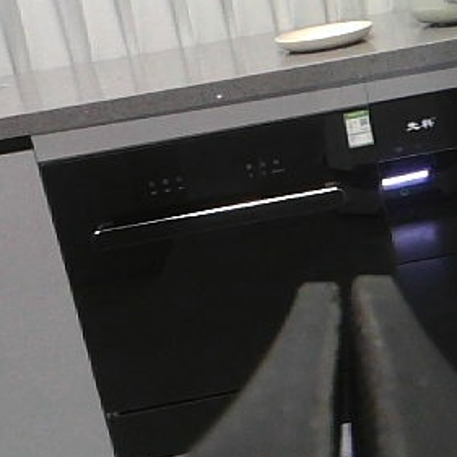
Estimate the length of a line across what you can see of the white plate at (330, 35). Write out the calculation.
Actual size ≈ 17.1 cm
Edge pixels: (281, 43), (369, 29)
Size in the image = √((369 - 281)² + (43 - 29)²) = 89 px
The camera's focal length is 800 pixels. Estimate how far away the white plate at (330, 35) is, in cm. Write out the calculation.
Depth = focal length · actual size / size in the image = 800 · 17.1 / 89 = 153.7 cm
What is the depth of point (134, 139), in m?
1.414
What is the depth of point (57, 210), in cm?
143.3
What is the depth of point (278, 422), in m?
0.079
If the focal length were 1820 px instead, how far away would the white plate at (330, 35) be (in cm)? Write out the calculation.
Depth = focal length · actual size / size in the image = 1820 · 17.1 / 89 = 349.7 cm
